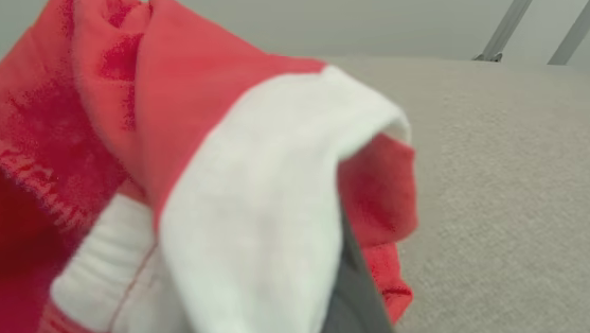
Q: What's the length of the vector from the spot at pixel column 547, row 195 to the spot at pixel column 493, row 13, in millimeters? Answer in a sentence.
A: From the spot at pixel column 547, row 195 to the spot at pixel column 493, row 13 it is 847 millimeters.
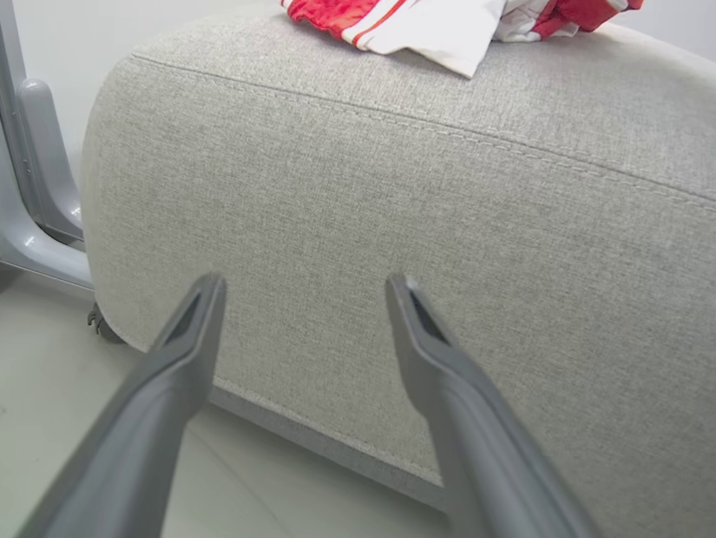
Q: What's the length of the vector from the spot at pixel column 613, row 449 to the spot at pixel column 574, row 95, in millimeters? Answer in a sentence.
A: From the spot at pixel column 613, row 449 to the spot at pixel column 574, row 95 it is 180 millimeters.
